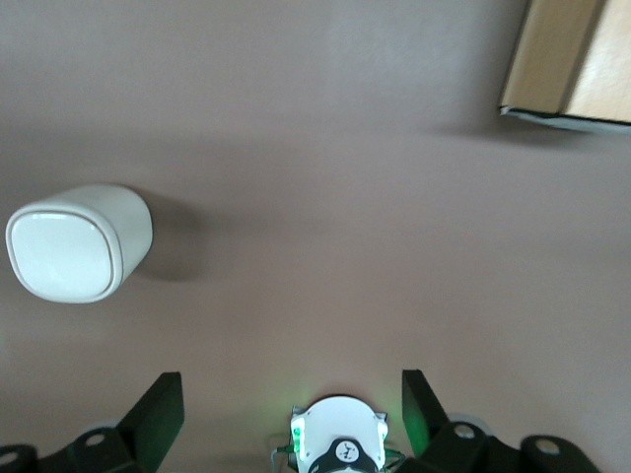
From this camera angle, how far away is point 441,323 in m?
0.667

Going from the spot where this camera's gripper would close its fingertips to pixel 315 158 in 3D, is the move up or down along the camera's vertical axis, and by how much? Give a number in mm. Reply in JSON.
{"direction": "up", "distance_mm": 169}

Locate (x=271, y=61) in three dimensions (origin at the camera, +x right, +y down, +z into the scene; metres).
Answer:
(-0.065, -0.236, 0.508)

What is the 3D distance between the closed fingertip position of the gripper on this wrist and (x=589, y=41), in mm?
427

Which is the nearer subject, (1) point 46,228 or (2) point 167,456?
(1) point 46,228

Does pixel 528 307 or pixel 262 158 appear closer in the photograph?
pixel 262 158

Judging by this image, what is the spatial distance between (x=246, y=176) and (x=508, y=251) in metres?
0.434

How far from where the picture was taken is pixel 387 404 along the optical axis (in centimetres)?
73.3

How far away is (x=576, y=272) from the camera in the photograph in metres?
0.634

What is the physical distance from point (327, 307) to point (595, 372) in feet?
1.744

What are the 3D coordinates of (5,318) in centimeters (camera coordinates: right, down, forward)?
(-53.9, 14.0, 64.5)

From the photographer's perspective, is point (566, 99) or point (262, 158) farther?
point (262, 158)

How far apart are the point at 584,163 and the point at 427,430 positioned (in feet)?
2.013

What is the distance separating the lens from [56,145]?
0.541 m

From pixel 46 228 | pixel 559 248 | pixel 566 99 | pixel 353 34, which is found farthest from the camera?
pixel 559 248

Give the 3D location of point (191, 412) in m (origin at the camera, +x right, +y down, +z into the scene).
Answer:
(-0.248, 0.340, 0.730)

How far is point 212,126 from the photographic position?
1.761ft

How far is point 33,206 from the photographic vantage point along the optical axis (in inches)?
17.37

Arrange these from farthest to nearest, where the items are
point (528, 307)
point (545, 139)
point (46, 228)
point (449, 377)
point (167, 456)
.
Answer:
point (167, 456) > point (449, 377) > point (528, 307) > point (545, 139) > point (46, 228)

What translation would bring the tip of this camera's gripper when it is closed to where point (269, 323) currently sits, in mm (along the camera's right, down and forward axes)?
(-77, 97, 504)

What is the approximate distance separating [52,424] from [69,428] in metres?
0.032

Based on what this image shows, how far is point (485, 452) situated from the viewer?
8.9 centimetres

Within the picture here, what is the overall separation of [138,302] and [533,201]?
662mm

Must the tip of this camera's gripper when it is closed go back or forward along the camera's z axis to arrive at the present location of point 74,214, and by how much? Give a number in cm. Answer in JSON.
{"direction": "forward", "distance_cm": 28.6}

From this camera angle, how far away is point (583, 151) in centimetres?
56.1

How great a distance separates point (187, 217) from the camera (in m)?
0.585

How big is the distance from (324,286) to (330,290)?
0.49 inches
